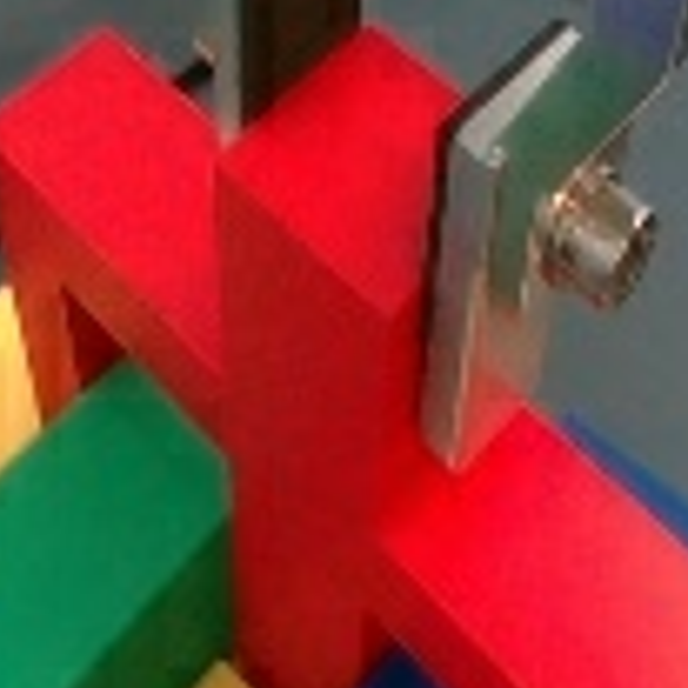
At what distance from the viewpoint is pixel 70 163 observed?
183 mm

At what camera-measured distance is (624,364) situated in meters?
0.335

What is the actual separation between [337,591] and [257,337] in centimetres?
3.6

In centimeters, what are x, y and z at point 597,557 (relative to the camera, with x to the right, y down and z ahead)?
(3.6, 2.3, 14.7)

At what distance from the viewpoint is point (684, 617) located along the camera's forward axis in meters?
0.142

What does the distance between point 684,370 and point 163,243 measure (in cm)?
21.1

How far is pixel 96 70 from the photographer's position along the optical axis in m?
0.196

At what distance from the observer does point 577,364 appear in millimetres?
334

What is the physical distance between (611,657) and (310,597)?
0.171 ft

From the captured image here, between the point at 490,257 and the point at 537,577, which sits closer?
the point at 490,257

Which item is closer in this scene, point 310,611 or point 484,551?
point 484,551

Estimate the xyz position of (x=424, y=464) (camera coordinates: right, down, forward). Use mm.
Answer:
(11, 13, 150)

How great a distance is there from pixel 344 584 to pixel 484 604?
27 mm

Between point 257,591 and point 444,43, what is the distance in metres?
0.282

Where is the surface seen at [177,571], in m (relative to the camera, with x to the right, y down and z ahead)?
(-0.029, 0.030, 0.182)

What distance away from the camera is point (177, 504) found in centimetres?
19.0

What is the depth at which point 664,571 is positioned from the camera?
0.146 m

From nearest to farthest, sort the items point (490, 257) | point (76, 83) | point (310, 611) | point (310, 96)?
point (490, 257) < point (310, 96) < point (310, 611) < point (76, 83)

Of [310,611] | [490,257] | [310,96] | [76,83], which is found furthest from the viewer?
[76,83]

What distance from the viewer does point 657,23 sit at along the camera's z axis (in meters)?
0.101

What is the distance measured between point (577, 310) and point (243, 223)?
0.227m

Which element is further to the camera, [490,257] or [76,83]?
[76,83]

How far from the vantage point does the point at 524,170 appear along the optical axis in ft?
0.374
